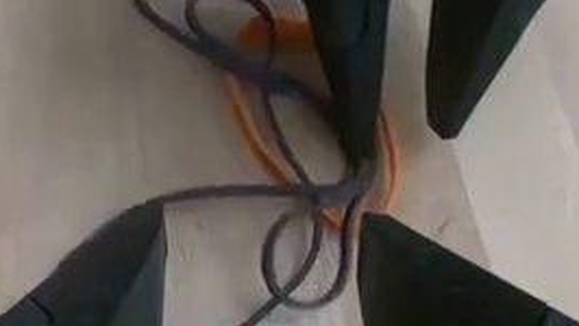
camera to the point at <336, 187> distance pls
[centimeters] 20.1
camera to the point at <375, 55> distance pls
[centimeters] 18.2
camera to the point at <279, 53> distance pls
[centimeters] 21.1
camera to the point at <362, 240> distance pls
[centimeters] 10.5
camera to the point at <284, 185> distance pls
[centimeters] 19.6
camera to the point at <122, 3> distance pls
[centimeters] 19.9
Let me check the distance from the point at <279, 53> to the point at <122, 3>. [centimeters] 4.9
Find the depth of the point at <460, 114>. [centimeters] 20.5
